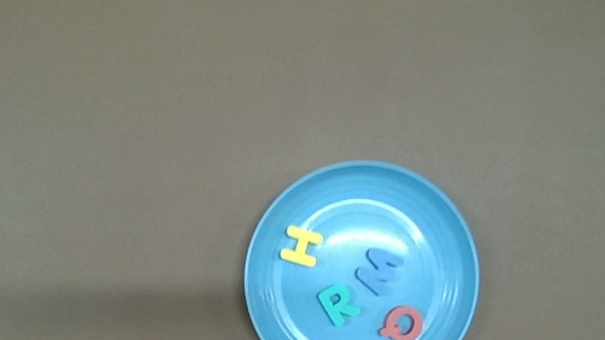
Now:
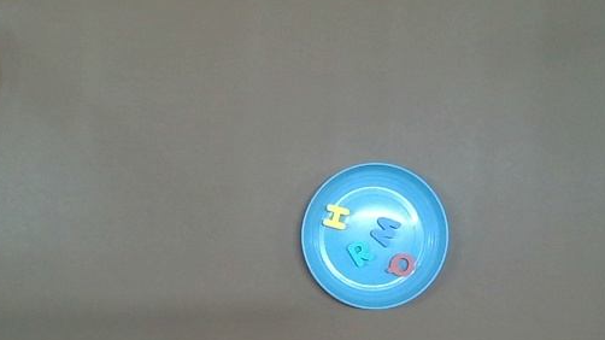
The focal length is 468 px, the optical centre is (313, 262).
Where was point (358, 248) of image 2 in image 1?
[336, 298]
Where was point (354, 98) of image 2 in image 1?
[335, 59]
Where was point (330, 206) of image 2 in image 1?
[293, 229]
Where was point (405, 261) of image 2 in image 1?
[409, 318]
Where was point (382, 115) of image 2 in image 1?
[377, 88]
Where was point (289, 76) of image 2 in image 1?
[232, 20]
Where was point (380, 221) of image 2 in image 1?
[370, 254]
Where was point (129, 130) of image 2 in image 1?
out of view
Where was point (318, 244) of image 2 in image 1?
[272, 289]
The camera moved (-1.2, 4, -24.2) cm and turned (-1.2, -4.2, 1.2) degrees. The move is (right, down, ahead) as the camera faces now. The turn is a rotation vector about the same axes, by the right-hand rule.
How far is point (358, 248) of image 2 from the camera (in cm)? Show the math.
Same point in image 1: (336, 298)
Lens distortion: small
Corrected for the turn = (336, 298) rotated by (1.2, 4.2, -1.2) degrees = (371, 287)
Parallax in y = 287 − 248 = 39 px
Pixels from centre = 287 − 262 = 25 px
Depth = (focal length × move down − pixels from centre × move ahead) / parallax = (468 × 4 − 25 × (-24.2)) / 39 = (1872 − (-605)) / 39 = 2477 / 39 = 63.5 cm
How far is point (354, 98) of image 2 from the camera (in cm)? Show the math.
Same point in image 1: (335, 59)
Lens distortion: small
Corrected for the turn = (335, 59) rotated by (1.2, 4.2, -1.2) degrees = (365, 45)
Parallax in y = 45 − 98 = -53 px
Pixels from centre = 45 − 262 = -217 px
Depth = (focal length × move down − pixels from centre × move ahead) / parallax = (468 × 4 − (-217) × (-24.2)) / (-53) = (1872 − 5251.4) / (-53) = -3379.4 / (-53) = 63.8 cm
